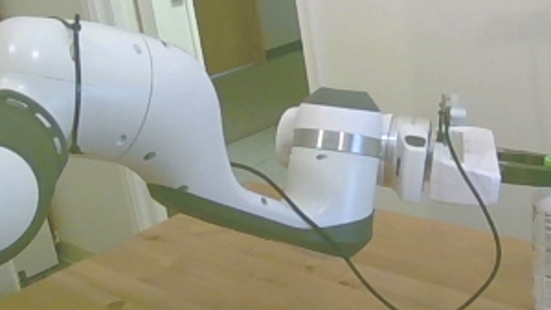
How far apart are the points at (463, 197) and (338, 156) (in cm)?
13.9
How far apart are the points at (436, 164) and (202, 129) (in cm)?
25.9
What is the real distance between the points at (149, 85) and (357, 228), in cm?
26.3
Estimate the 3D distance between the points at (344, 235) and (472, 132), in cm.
25.9
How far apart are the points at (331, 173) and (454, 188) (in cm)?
13.2
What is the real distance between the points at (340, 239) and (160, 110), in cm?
23.2
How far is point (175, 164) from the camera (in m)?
0.619
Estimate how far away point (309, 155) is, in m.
0.740
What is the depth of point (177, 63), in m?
0.618
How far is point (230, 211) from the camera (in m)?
0.662
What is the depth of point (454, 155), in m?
0.813
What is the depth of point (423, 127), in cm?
82.3
